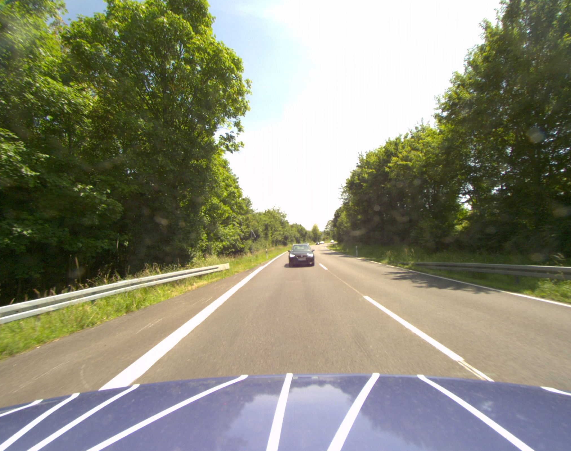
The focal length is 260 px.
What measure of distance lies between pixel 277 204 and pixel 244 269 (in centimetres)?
6193

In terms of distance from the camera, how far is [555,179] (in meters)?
11.2

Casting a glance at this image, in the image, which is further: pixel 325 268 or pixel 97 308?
pixel 325 268

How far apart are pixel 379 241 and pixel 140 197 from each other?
27806 mm

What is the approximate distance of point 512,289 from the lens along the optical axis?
7.46m

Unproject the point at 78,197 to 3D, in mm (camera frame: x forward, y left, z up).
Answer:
(9397, 7371, 971)

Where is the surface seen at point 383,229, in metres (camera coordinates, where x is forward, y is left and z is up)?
(33.28, -12.91, -0.55)

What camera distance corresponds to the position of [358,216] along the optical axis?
4862cm

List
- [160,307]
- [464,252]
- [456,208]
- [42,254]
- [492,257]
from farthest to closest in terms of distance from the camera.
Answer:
[456,208] → [464,252] → [492,257] → [42,254] → [160,307]

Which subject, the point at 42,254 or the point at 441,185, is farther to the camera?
the point at 441,185

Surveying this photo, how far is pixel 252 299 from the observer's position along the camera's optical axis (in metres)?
7.85

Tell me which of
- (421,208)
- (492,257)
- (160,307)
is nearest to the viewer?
(160,307)

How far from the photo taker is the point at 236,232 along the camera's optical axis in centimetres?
2949

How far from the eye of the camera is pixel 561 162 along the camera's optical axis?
10.7 meters

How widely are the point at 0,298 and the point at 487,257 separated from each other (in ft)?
74.6

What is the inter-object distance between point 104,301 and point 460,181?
68.0ft

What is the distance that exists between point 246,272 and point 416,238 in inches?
588

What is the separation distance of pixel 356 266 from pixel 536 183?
9.71 metres

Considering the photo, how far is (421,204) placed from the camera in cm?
2160

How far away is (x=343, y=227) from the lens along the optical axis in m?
59.6

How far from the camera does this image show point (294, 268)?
18.4 metres

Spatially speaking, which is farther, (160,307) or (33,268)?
(33,268)

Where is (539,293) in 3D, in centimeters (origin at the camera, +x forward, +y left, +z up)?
(666, -690, -185)
